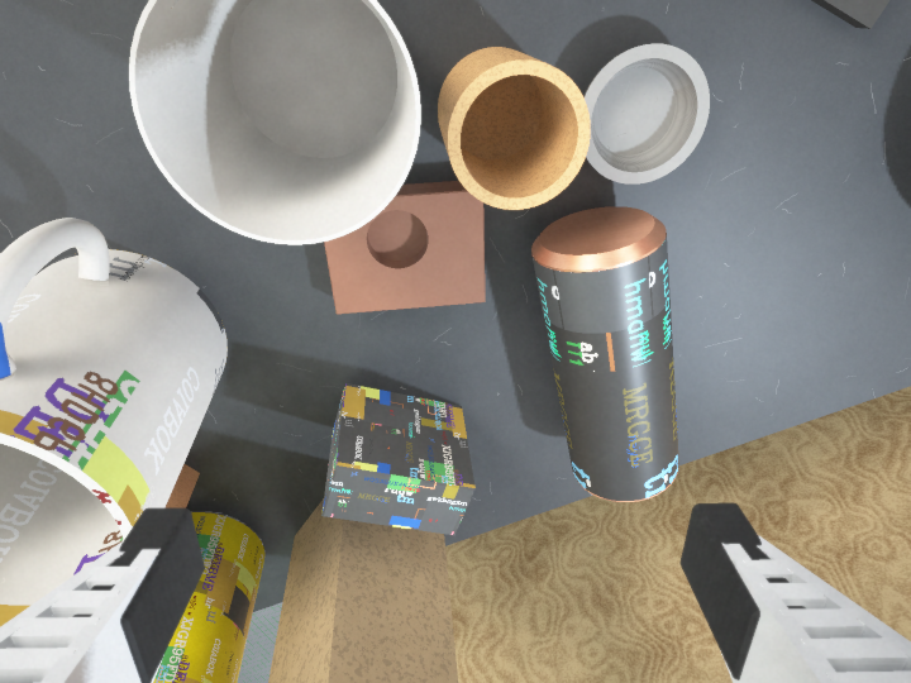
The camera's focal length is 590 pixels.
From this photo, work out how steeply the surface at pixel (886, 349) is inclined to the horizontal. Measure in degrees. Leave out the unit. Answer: 0
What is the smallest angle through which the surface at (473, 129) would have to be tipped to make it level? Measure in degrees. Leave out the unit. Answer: 0
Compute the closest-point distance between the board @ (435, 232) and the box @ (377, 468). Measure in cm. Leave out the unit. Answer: 4.6
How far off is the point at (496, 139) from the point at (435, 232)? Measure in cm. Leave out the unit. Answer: 4.4
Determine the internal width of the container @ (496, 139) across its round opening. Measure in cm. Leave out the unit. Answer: 3.8
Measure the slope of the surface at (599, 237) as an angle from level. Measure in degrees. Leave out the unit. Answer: 90
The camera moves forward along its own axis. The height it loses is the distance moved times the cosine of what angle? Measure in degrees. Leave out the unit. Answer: 31
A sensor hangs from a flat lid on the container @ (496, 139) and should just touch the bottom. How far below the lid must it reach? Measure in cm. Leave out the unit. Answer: 5.1
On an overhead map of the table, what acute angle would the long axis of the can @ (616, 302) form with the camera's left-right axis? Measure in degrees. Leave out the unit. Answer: 76
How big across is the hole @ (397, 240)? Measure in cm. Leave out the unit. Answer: 2.5
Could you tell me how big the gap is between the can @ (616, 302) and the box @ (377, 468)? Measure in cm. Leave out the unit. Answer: 4.7
